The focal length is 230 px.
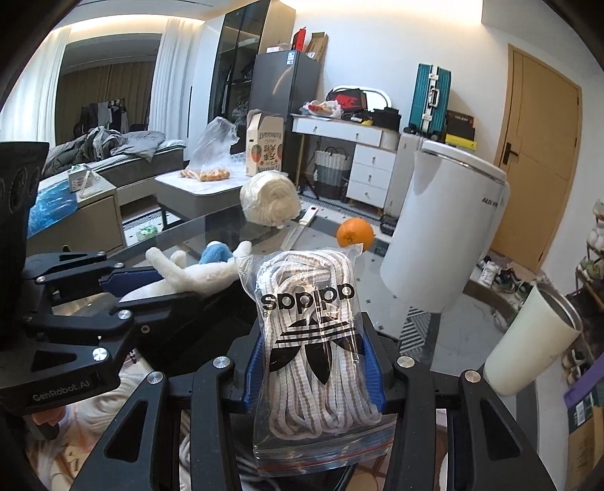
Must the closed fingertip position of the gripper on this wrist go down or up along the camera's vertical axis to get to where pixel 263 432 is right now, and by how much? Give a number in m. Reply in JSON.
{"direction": "down", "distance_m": 0.043}

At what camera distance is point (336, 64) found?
177.3 cm

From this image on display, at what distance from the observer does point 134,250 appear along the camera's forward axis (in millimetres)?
318

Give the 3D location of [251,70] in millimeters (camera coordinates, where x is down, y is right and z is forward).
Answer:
(-2158, -700, 1879)

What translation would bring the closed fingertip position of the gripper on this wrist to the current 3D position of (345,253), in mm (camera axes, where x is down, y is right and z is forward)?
(-41, 16, -5)

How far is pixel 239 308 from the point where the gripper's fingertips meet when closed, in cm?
12.1

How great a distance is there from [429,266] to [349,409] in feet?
0.828

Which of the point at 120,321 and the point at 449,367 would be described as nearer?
the point at 120,321

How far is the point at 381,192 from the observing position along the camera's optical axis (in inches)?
70.94

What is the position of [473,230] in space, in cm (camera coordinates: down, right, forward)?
(-3.9, 20.3, 24.1)

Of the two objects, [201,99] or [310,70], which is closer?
[310,70]

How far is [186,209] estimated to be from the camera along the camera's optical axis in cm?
93.4

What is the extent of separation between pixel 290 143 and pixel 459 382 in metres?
2.362

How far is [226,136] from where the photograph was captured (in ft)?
3.168

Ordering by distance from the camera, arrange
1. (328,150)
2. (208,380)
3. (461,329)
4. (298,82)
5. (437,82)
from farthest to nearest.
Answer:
(328,150), (298,82), (437,82), (461,329), (208,380)

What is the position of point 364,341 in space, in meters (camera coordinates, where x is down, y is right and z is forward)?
(0.035, 0.023, 0.097)

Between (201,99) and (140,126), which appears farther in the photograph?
(140,126)

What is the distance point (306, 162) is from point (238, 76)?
1.412 metres

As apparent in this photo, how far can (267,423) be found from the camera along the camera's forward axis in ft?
0.282

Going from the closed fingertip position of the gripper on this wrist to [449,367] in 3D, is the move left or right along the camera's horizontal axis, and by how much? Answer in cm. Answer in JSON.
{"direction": "right", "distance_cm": 16.1}

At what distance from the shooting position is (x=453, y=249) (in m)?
0.261

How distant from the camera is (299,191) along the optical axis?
2.254 m

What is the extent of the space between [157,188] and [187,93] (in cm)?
251.6

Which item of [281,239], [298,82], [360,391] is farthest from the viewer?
[298,82]

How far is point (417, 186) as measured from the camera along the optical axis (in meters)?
0.271

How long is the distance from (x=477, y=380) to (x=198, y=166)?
1.289m

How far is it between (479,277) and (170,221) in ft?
6.717
